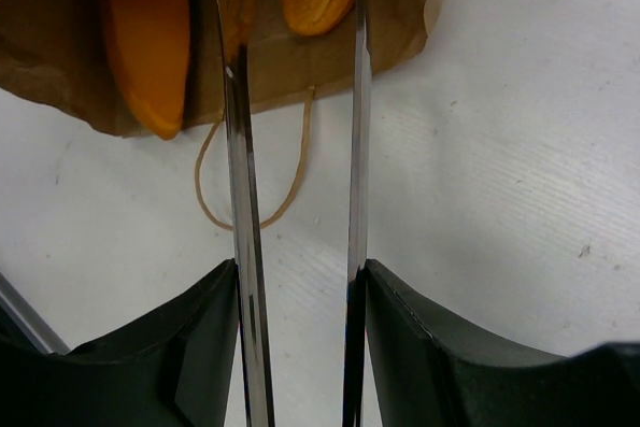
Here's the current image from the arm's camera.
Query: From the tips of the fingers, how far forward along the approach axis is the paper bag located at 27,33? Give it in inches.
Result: About 5.4 inches.
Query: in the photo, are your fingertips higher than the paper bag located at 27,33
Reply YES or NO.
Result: NO.
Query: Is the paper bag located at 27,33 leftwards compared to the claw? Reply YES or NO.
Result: YES
